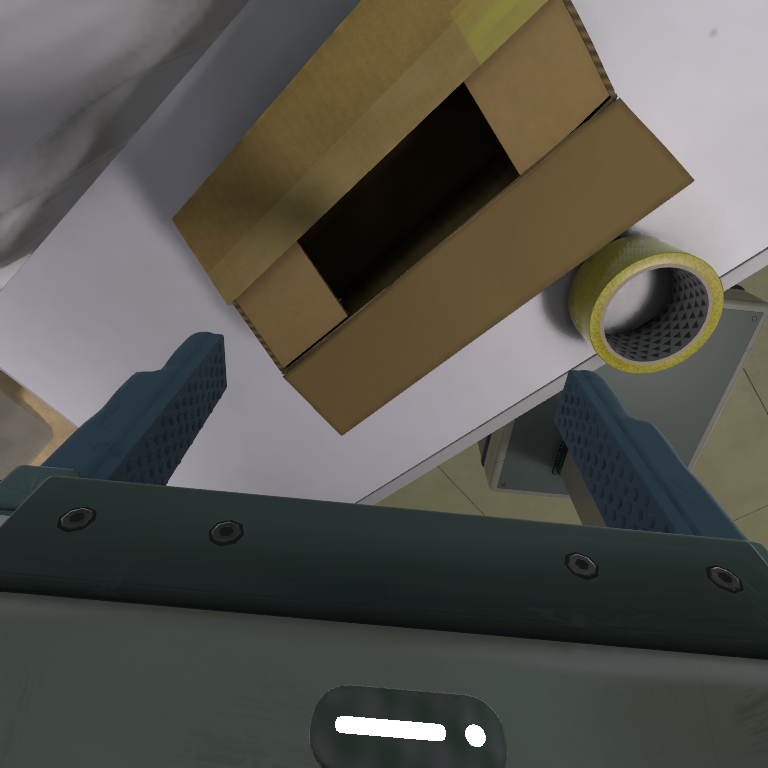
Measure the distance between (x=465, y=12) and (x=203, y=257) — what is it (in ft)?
0.619

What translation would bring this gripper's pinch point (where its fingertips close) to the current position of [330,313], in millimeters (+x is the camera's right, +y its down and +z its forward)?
(-38, -43, 154)

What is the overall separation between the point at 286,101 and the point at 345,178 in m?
0.047

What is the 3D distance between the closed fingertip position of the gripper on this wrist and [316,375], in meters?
0.172

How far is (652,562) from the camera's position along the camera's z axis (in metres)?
0.072

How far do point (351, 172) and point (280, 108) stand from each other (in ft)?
0.156

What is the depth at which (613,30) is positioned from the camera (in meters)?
0.336

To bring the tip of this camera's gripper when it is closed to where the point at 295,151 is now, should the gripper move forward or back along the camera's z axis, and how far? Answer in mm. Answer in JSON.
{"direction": "forward", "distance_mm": 104}

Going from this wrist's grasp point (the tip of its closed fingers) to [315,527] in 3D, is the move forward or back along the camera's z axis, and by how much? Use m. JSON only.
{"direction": "back", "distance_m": 0.092}

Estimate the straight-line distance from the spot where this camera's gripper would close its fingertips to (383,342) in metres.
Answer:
0.149

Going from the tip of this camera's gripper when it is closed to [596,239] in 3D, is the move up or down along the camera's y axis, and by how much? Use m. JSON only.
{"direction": "up", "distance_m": 0.075}

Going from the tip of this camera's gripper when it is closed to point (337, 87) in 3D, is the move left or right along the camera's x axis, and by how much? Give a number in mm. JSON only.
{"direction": "left", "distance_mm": 27}

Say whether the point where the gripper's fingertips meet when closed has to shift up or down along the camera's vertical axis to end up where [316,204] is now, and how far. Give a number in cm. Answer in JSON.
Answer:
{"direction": "up", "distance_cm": 9.9}

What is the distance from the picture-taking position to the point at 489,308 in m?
0.287

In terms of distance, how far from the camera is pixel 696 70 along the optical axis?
1.134 ft

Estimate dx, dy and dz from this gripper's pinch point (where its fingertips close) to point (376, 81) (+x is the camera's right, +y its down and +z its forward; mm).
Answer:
(-7, -152, 88)

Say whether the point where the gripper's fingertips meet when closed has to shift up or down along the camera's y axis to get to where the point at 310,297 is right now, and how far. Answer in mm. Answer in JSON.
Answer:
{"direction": "up", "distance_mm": 53}

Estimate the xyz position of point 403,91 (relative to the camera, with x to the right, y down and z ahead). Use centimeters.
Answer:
(1.0, -15.0, 25.4)

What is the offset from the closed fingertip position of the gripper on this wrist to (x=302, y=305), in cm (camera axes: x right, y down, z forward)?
(-5.5, -4.8, 15.2)

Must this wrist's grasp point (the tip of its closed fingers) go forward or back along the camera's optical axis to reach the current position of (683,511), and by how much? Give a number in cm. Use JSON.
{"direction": "back", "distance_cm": 6.2}
